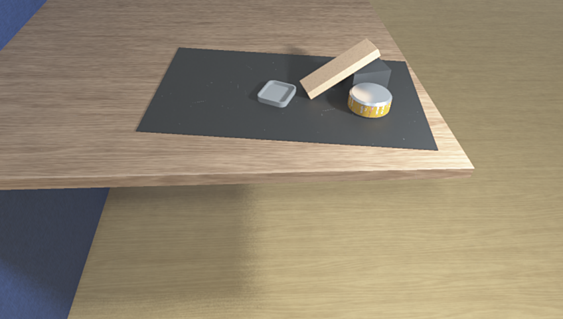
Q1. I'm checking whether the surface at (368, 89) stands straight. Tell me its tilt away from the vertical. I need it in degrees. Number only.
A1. 90

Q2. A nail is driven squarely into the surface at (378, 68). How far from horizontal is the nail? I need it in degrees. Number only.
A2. 89

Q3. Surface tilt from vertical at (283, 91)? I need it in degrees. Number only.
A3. 90

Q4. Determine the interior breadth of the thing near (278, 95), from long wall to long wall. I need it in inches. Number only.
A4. 2

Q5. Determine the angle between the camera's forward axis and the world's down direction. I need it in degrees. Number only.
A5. 49

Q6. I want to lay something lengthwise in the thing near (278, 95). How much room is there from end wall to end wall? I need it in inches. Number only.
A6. 3

